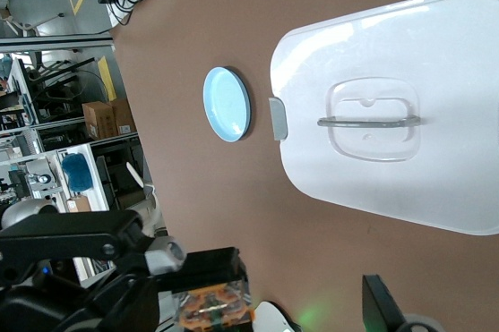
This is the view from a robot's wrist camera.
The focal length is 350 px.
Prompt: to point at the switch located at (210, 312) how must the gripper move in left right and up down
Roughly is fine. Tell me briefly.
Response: 24 millimetres left and 16 millimetres down in the tool frame.

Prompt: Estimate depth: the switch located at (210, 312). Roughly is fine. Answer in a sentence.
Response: It's roughly 166 millimetres from the lens.

